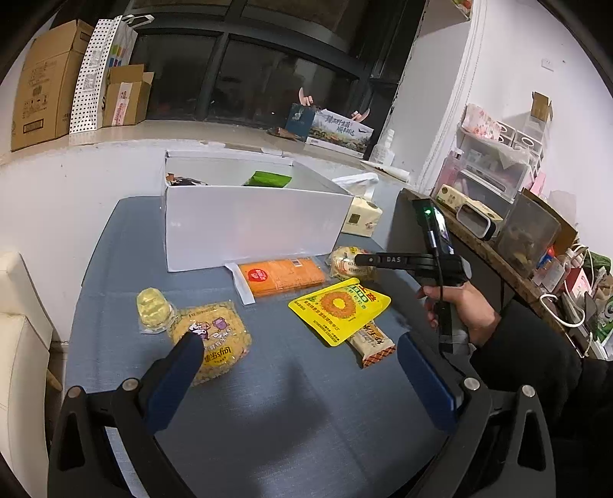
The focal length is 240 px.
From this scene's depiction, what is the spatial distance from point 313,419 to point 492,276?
1.103m

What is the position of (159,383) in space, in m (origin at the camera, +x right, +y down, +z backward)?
(-0.051, 0.042, -0.065)

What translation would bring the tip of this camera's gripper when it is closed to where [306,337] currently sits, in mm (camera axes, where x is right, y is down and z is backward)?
(5, 50, -137)

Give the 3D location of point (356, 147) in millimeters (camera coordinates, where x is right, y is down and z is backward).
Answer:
(236, -517, -923)

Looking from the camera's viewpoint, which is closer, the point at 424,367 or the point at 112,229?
the point at 424,367

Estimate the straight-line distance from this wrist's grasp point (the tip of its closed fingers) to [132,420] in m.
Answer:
0.100

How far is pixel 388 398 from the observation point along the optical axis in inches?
8.78

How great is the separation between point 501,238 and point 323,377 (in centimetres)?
65.5

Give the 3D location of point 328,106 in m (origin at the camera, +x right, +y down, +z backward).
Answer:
(0.131, -0.801, -0.989)

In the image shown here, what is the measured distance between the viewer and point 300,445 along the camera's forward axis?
162mm

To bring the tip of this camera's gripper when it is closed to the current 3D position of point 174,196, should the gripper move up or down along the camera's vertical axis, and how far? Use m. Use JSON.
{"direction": "up", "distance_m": 0.109}

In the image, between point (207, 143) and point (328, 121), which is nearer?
point (207, 143)

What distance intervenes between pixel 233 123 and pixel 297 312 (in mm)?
932

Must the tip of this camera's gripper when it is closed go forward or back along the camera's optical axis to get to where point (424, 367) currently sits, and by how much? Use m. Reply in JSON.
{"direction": "back", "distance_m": 0.052}

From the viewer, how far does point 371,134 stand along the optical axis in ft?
2.969

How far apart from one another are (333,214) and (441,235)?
174mm

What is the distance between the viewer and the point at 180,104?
28.05 inches

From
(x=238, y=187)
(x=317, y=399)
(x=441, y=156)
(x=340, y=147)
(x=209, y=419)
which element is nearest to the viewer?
(x=209, y=419)

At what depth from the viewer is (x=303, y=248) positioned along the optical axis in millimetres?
387

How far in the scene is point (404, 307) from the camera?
0.373 m

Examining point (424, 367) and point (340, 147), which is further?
point (340, 147)

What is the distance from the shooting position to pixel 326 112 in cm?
76.5

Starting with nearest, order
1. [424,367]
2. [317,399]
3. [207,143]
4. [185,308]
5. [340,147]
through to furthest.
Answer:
1. [424,367]
2. [317,399]
3. [185,308]
4. [207,143]
5. [340,147]

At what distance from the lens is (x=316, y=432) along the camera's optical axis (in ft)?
0.577

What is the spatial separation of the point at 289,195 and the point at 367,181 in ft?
0.878

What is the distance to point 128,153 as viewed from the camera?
349 mm

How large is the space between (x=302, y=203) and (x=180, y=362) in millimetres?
279
